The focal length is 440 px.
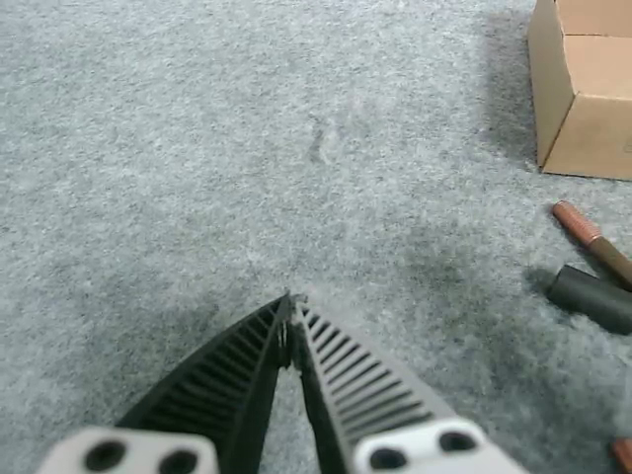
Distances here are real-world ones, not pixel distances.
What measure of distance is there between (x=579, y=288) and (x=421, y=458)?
0.509 ft

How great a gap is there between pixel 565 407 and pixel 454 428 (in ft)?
0.422

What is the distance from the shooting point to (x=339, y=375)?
9.6 centimetres

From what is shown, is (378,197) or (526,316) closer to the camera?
(526,316)

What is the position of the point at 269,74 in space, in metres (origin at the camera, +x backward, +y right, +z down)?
(-0.341, -0.036, -0.124)

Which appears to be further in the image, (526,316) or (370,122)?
(370,122)

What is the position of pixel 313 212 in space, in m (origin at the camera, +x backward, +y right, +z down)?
(-0.251, -0.001, -0.014)

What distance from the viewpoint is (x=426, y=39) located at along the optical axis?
1.143 ft

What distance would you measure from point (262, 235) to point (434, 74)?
179mm

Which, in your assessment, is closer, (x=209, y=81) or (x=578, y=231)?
(x=578, y=231)

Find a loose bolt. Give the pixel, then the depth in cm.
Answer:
(591,233), 21.5 cm

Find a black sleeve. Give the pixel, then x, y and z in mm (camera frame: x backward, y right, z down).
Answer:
(592, 298), at (-189, 117, 26)

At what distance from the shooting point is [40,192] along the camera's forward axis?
28.5 centimetres

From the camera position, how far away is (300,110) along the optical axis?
310mm

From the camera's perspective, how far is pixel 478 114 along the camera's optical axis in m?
0.289

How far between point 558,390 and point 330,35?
1.007 ft

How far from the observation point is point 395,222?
240 mm

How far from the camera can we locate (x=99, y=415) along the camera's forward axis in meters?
0.193

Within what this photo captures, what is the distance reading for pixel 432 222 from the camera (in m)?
0.238
